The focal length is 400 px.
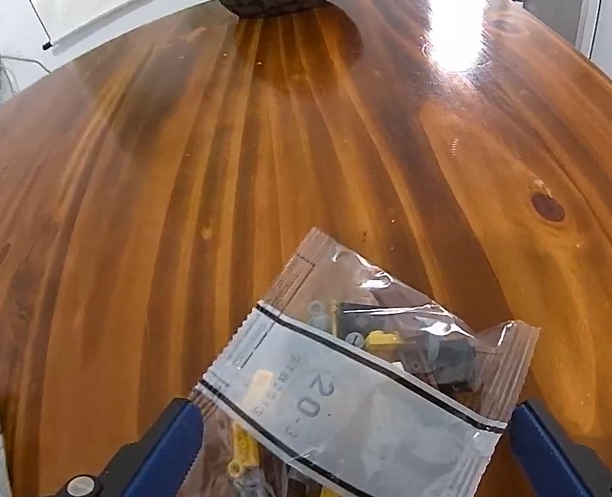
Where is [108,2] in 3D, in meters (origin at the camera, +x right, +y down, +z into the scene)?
(-0.737, -0.895, 1.115)

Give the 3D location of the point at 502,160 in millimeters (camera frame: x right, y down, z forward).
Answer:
(97, -46, 180)

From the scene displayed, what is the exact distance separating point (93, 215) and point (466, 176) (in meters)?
0.22

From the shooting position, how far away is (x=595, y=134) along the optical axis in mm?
181

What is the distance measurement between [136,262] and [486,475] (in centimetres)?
18.1

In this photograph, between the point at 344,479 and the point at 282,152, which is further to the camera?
the point at 282,152

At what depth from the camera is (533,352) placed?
0.12 metres

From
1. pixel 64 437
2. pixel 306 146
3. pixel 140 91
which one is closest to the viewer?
pixel 64 437

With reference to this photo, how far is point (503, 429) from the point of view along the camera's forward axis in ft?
0.33

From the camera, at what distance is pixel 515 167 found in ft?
0.58

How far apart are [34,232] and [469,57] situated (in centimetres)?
33.4

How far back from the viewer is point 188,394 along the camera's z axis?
0.14 m

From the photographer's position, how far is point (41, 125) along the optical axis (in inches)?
14.57

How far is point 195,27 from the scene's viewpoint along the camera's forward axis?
414mm

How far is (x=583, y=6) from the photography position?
1244 mm

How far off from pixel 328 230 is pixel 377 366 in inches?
2.92

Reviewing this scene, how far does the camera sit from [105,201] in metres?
0.23

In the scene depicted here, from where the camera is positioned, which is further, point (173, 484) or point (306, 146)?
point (306, 146)

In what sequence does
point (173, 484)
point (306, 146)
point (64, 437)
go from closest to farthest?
point (173, 484), point (64, 437), point (306, 146)

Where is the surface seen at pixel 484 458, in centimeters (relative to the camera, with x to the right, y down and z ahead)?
(5.1, 6.0, 9.5)

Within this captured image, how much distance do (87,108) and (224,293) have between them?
1.016ft

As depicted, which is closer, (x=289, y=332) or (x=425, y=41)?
(x=289, y=332)

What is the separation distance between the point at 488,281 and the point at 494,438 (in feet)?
0.21
